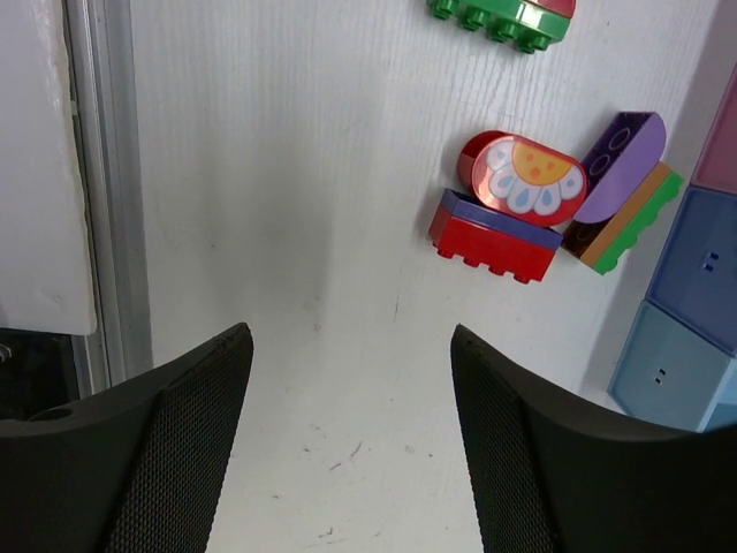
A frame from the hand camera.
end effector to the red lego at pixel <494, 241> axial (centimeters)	9.1
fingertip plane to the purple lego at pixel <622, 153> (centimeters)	11.5
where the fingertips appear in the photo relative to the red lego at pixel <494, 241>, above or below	below
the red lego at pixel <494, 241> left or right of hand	right
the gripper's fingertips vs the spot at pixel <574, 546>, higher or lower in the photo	higher
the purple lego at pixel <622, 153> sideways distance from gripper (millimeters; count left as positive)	-135
